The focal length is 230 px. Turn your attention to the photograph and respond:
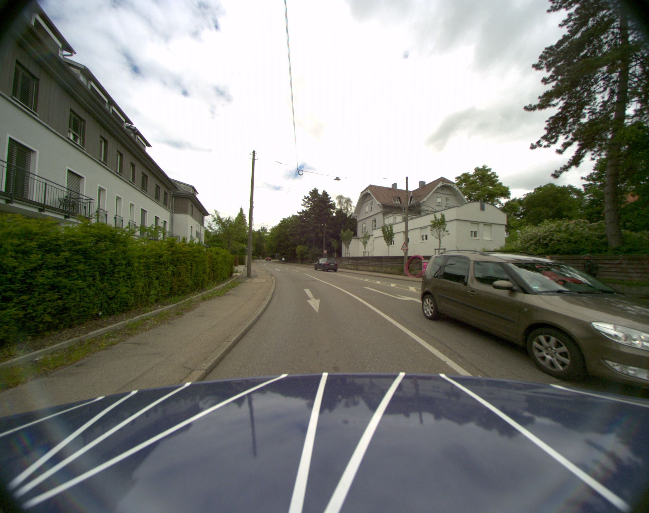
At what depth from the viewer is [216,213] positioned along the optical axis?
1585cm

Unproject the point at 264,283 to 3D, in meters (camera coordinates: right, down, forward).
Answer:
(-3.68, 1.45, 13.68)

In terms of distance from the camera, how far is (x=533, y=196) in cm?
5592

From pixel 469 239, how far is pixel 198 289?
23612mm

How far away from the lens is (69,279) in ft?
13.5

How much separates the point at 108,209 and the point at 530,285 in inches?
793

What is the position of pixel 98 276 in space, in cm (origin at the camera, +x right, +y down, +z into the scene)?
(-471, 36, 473)

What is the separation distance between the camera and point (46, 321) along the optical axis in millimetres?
3713

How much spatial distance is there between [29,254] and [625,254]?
1871cm

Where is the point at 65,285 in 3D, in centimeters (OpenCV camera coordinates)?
(-460, 48, 403)

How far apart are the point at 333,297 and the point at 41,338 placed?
757cm

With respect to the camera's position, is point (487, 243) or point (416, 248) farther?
point (416, 248)

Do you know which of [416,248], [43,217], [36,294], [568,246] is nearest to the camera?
[36,294]

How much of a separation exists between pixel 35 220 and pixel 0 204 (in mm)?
2543

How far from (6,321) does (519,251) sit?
62.8 feet

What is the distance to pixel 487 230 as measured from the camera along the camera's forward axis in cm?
2346

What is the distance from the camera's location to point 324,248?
4719 cm

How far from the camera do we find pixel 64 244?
3903mm

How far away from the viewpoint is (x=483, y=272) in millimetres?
4109

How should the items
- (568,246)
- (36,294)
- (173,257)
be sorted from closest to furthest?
(36,294)
(173,257)
(568,246)

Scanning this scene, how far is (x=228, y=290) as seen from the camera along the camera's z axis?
10639 mm

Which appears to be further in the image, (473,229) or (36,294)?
(473,229)

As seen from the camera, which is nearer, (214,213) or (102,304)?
(102,304)
